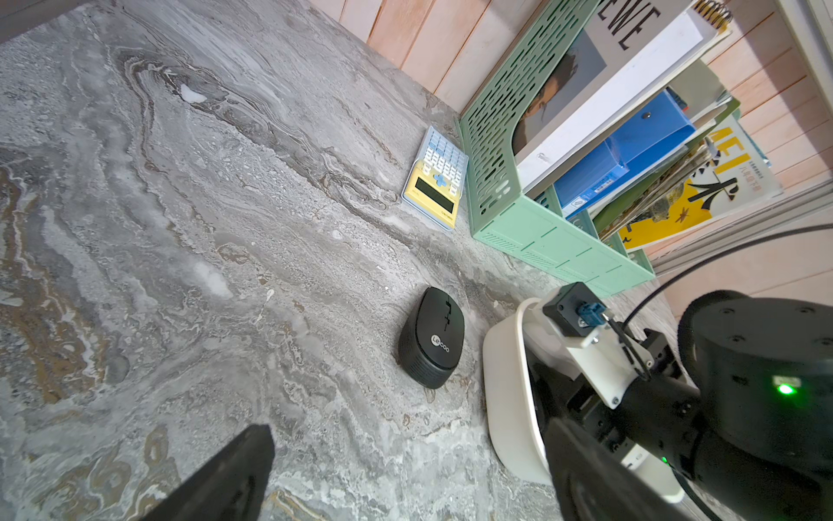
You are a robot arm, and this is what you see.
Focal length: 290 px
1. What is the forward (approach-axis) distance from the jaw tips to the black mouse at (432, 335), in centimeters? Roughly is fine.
14 centimeters
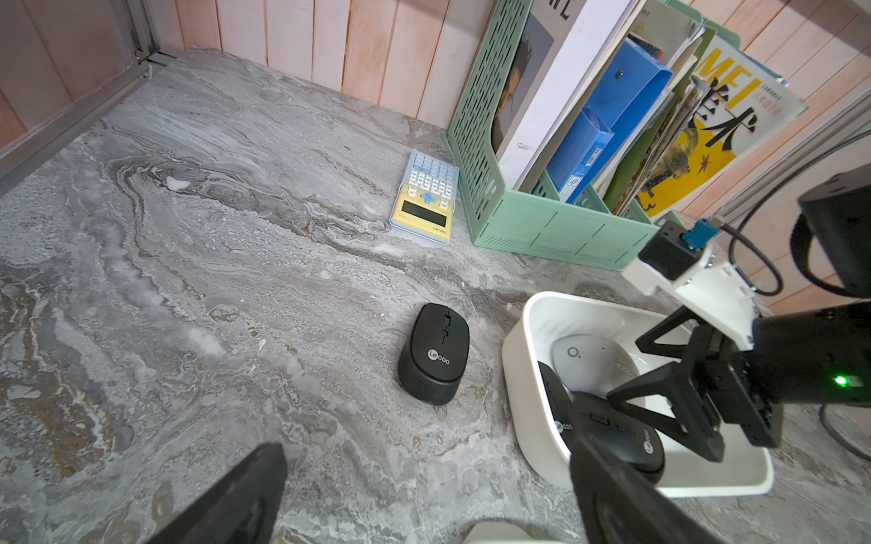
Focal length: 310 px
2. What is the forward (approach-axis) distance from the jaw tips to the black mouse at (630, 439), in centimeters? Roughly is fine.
12 centimeters
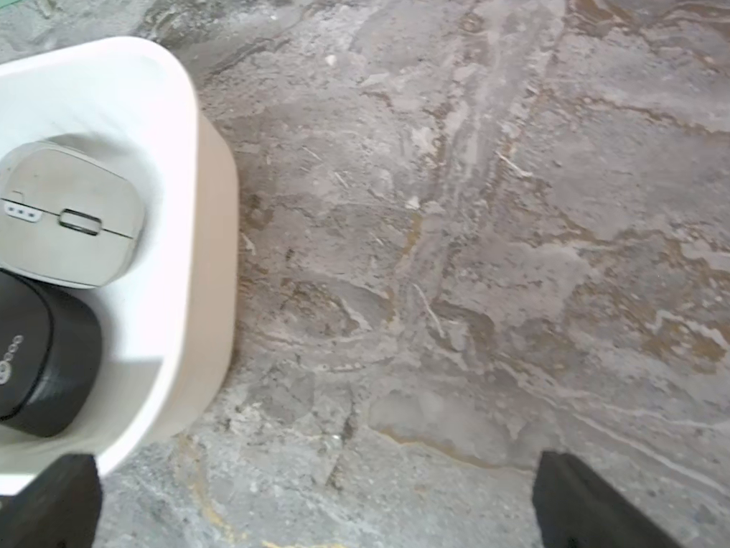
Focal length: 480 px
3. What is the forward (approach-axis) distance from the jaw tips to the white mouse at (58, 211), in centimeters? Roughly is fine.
14 centimeters
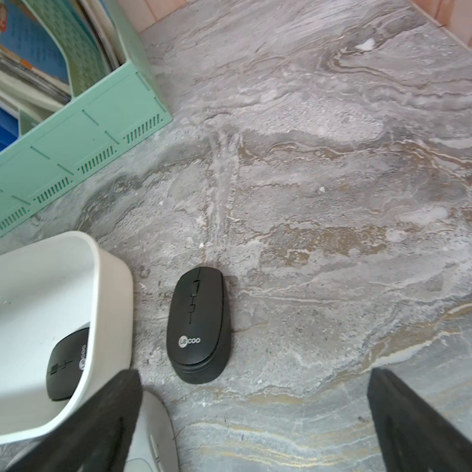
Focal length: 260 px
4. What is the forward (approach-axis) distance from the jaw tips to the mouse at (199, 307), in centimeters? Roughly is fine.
13 centimeters
